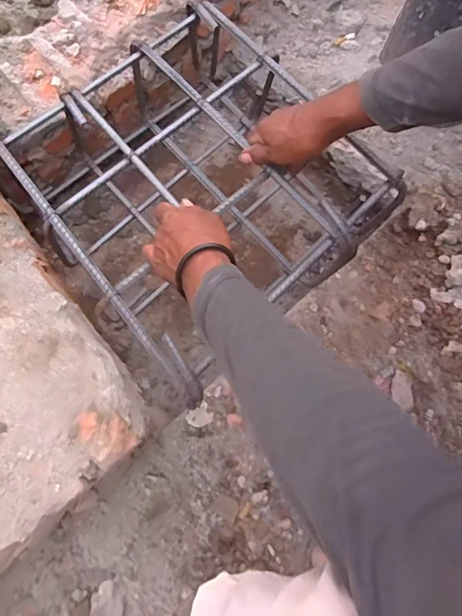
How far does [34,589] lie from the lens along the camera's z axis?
0.54m

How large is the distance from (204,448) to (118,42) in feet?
1.92

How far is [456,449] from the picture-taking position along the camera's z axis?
637mm

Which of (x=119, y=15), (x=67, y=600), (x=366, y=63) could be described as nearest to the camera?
(x=67, y=600)

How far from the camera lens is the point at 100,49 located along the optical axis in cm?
62.8

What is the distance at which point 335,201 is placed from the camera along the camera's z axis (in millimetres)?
834

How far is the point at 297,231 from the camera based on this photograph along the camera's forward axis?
32.66 inches

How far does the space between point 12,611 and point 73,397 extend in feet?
0.83

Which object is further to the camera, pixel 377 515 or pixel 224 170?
pixel 224 170

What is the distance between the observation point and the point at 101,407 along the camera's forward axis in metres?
0.46

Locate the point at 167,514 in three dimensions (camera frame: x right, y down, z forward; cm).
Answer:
(-7.9, 23.8, 60.6)

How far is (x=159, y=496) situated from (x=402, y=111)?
504 mm

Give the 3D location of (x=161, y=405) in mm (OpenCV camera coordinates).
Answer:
(-106, 137, 723)

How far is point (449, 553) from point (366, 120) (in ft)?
1.14

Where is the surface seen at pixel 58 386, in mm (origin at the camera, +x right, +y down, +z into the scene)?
(-169, 72, 463)

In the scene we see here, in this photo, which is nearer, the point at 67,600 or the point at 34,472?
the point at 34,472

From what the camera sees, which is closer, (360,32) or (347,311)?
(347,311)

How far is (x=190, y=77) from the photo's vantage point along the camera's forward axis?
0.77m

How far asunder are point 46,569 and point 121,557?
0.08 m

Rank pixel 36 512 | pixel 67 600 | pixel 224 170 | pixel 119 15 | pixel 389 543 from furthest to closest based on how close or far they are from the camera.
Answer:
pixel 224 170 → pixel 119 15 → pixel 67 600 → pixel 36 512 → pixel 389 543

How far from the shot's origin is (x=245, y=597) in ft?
0.96

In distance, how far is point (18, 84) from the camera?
592 millimetres

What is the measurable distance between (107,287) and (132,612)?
0.35 meters
